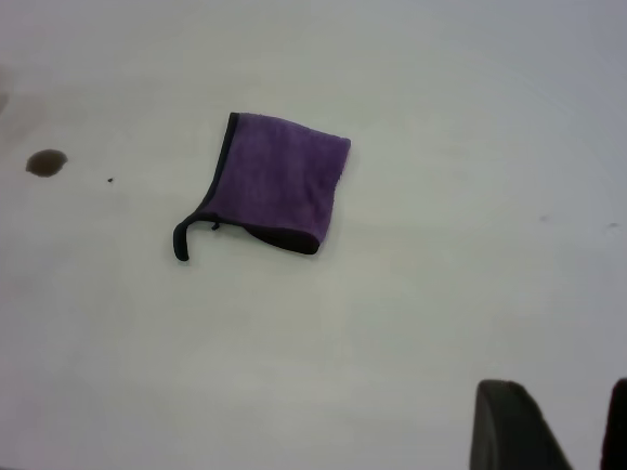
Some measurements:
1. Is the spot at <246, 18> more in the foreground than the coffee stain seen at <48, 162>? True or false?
False
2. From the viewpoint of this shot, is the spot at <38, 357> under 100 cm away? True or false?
True
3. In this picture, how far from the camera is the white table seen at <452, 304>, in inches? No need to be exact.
21 in
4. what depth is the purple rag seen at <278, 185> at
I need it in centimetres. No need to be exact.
57 cm
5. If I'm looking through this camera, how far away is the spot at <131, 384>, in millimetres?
477 mm
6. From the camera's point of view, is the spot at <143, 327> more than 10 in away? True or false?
True
